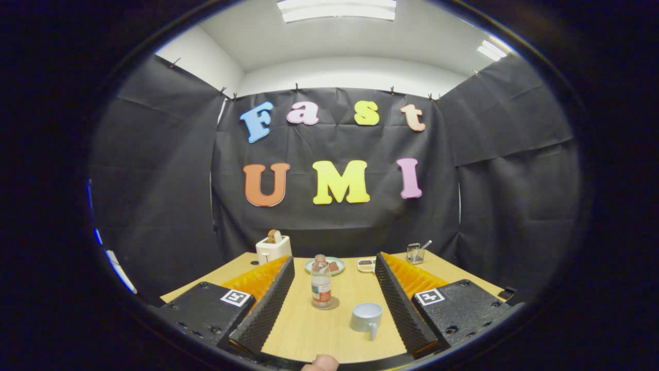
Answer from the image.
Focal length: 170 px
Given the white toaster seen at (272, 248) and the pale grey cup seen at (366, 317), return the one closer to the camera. the pale grey cup
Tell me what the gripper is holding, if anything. The gripper is open and isn't holding anything.
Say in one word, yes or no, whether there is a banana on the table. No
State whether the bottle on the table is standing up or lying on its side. Standing upright
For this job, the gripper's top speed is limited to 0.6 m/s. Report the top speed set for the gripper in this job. The gripper's top speed is 0.6 m/s.
